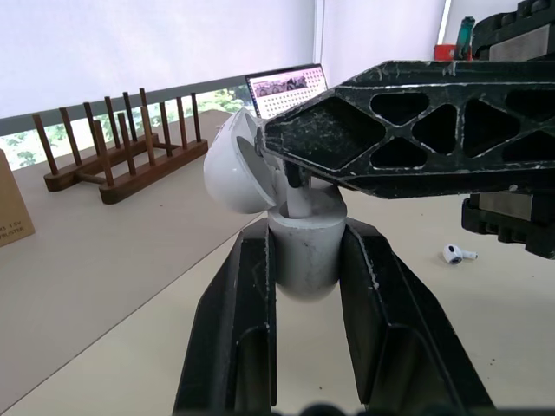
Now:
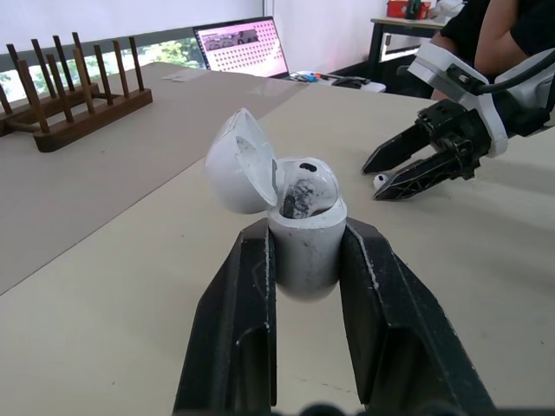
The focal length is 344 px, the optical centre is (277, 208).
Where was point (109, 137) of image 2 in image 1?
[168, 189]
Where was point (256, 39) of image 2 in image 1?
[304, 85]
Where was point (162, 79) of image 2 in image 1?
[217, 127]
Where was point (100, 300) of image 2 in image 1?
[158, 379]
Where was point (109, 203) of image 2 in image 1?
[168, 263]
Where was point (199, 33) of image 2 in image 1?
[251, 81]
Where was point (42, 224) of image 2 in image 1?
[103, 284]
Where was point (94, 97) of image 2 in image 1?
[154, 146]
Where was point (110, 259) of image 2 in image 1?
[169, 330]
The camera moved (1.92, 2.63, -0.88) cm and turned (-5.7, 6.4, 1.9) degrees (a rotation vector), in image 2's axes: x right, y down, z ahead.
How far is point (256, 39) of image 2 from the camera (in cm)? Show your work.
In image 1: (304, 85)
Lens distortion: small
Without the rotation = (304, 85) rotated by (5.7, -6.4, -1.9) degrees = (261, 45)
Disparity in y = 45 - 39 = 6 px, too small to triangulate
Depth by eye: about 104.9 cm
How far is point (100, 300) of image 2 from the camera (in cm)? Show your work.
In image 1: (158, 379)
Lens distortion: small
Without the rotation = (158, 379) rotated by (5.7, -6.4, -1.9) degrees = (125, 349)
Disparity in y = 349 - 300 = 49 px
Pixels from centre = 349 - 208 = 141 px
Depth = (focal length * move down - pixels from centre * move ahead) / disparity = (344 * 2.63 - 141 * (-0.88)) / 49 = (904.72 - (-124.08)) / 49 = 1028.8 / 49 = 21.0 cm
